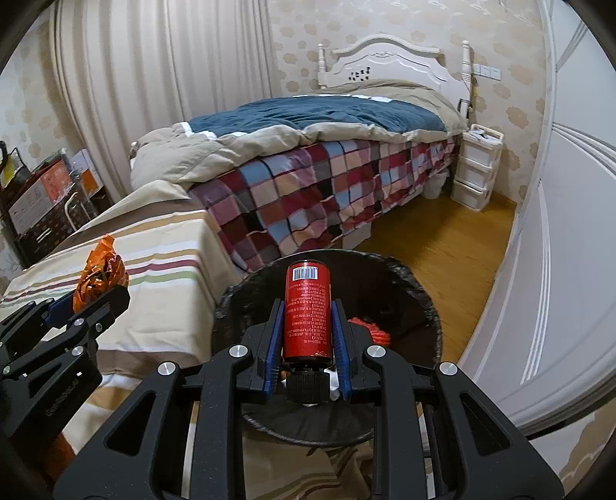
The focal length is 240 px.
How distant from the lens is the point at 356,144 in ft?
2.38

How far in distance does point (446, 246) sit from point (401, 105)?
835 mm

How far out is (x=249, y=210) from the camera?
1.844ft

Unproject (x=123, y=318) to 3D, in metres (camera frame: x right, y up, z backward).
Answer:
(-0.202, -0.077, -0.191)

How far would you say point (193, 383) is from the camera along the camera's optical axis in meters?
0.06

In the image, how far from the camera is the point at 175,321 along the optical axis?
0.626 ft

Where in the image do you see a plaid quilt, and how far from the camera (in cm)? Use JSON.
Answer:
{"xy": [308, 192], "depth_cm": 66.8}

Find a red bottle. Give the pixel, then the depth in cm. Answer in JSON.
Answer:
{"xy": [308, 312], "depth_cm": 10.5}

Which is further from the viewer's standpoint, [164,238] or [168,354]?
[164,238]

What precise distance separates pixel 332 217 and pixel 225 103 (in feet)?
6.14

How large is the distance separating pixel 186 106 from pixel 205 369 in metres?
2.16

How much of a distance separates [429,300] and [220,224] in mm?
452

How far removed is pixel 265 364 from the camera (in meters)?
0.07

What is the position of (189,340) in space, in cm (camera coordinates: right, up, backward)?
(-10.6, -8.1, -18.0)

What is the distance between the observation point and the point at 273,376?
0.238ft

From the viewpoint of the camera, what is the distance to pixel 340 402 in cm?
25.2

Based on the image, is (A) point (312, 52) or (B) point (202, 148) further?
(A) point (312, 52)

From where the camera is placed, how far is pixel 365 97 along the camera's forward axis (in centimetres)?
140.0

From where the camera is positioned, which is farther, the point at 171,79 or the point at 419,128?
the point at 171,79

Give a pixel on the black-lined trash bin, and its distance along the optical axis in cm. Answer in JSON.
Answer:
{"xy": [416, 285], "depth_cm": 28.6}
